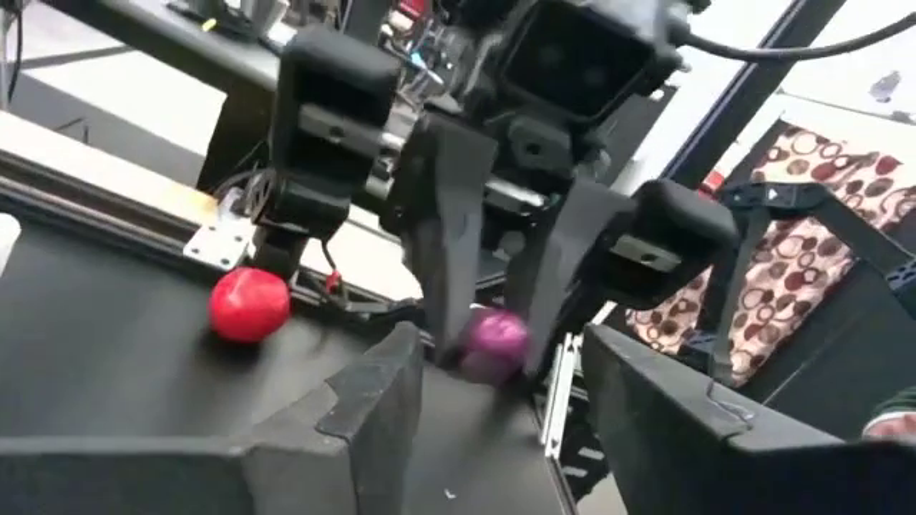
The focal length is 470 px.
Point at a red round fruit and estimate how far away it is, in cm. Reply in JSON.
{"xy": [249, 298], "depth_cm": 41.3}
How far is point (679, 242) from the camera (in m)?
0.196
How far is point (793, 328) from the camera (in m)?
2.032
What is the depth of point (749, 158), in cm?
258.2
